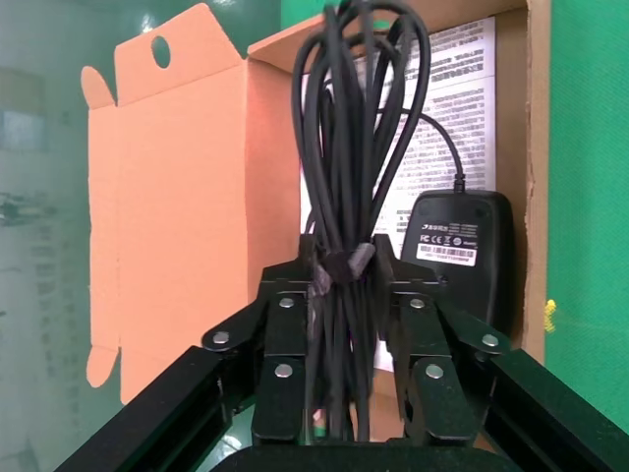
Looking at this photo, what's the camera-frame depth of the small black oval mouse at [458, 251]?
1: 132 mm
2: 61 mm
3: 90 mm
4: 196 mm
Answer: 4: 196 mm
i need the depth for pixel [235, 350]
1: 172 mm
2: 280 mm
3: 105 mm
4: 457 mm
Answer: 3: 105 mm
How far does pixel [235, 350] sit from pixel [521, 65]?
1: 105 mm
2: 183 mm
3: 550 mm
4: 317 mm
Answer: 2: 183 mm
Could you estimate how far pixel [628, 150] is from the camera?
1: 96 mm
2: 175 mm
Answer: 2: 175 mm
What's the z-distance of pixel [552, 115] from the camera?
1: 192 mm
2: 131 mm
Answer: 1: 192 mm
